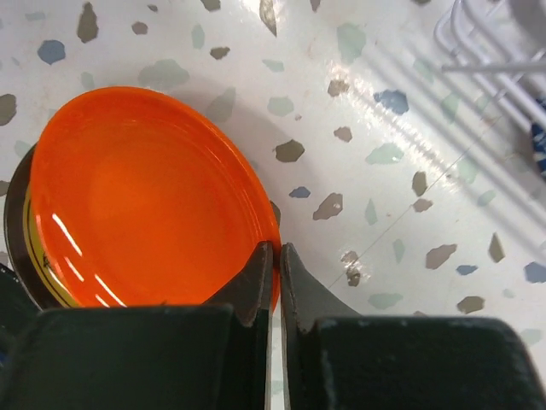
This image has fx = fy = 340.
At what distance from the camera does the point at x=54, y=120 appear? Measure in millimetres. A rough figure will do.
162

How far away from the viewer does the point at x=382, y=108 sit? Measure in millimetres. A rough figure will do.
179

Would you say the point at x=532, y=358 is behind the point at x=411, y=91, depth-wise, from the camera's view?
yes

